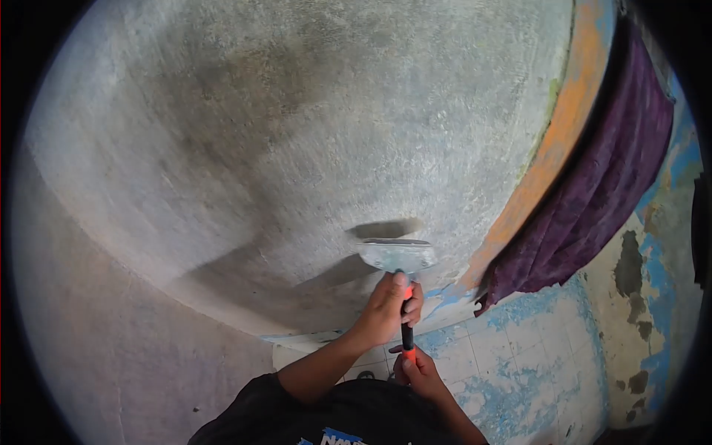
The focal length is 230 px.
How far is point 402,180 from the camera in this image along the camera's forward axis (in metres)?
0.26

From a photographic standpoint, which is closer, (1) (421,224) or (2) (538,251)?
(1) (421,224)

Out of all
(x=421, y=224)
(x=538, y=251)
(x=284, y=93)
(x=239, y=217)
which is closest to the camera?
(x=284, y=93)

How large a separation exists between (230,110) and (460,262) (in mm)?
516

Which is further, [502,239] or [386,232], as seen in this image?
[502,239]

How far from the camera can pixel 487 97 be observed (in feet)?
0.57

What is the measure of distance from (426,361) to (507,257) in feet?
1.07

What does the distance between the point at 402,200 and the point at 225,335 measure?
2.312ft

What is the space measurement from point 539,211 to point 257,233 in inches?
19.79

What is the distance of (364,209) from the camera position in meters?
0.29

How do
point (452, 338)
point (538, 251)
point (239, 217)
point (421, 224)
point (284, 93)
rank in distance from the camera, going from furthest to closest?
point (452, 338)
point (538, 251)
point (421, 224)
point (239, 217)
point (284, 93)

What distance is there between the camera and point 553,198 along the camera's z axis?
310 millimetres

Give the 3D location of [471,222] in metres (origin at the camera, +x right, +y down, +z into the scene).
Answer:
(0.188, -0.015, 0.360)

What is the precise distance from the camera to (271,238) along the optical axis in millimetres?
302

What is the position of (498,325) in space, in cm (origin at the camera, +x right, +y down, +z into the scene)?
(102.8, 70.9, 138.3)

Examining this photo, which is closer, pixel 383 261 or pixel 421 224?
pixel 383 261

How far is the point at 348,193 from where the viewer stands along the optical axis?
0.855 feet

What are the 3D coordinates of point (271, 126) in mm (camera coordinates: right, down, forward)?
(-79, -91, 174)

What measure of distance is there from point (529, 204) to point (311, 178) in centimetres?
39.6

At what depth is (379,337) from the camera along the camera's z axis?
28.3 centimetres

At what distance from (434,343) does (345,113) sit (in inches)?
62.27

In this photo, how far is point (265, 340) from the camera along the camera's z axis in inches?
33.23

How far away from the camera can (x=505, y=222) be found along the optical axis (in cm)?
38.7
